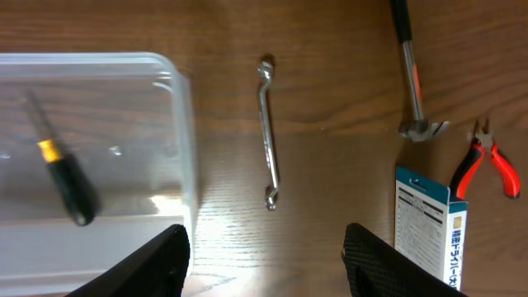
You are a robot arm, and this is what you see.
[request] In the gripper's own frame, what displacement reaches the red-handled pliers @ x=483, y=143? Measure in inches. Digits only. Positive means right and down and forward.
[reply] (10.1, 2.1, 8.4)
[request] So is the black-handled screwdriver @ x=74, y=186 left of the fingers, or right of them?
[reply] left
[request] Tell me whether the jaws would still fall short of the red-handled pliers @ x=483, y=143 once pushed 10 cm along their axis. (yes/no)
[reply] yes
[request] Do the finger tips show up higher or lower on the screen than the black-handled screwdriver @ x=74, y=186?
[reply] lower
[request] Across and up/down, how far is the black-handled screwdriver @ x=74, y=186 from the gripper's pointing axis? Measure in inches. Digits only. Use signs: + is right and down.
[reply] (-8.1, 3.5)
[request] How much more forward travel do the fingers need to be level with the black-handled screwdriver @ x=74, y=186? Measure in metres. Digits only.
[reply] 0.172
